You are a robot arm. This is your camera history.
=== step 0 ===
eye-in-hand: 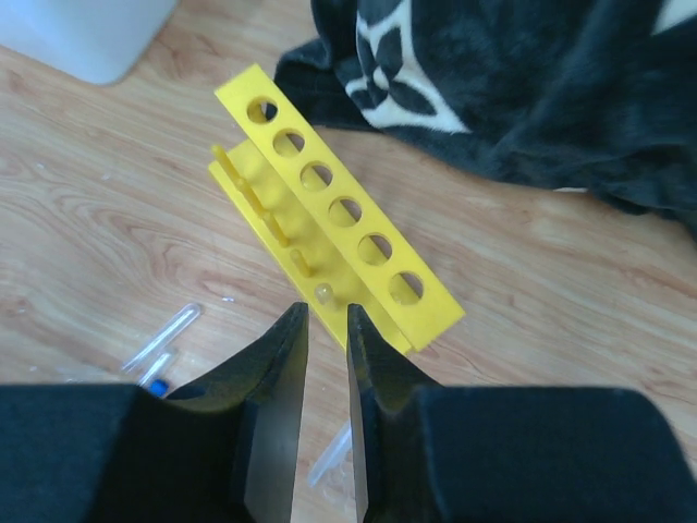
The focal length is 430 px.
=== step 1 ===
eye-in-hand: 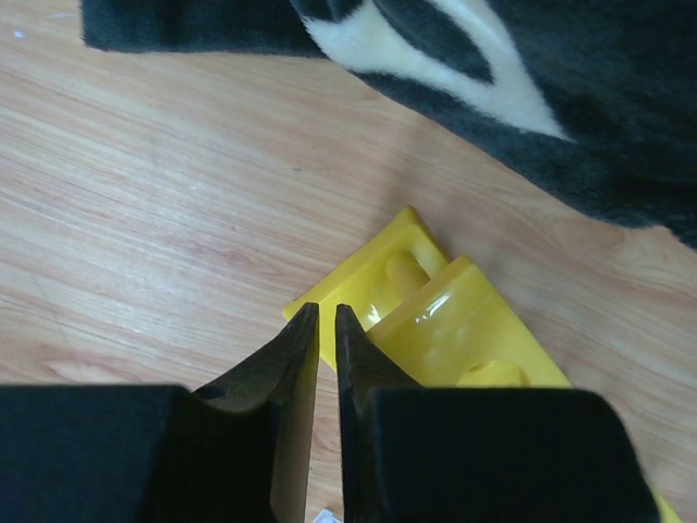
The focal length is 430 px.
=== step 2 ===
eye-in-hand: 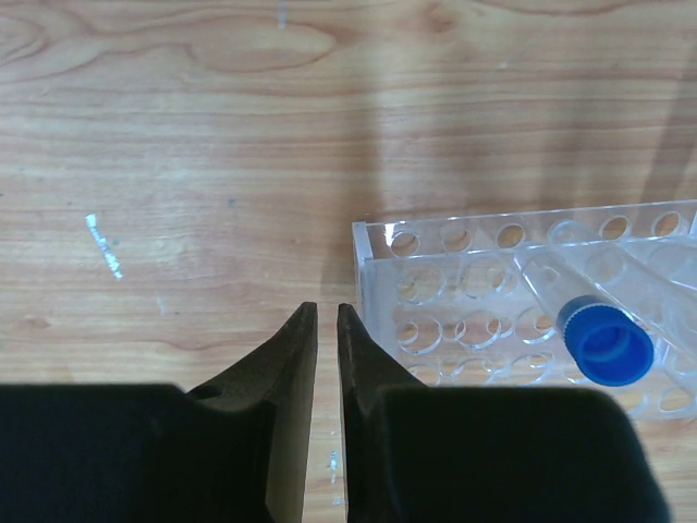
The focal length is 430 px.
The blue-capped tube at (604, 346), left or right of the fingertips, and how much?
9 cm to the right
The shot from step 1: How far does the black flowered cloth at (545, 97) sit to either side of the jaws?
6 cm to the right
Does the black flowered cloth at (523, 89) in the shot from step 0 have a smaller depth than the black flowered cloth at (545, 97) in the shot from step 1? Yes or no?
No
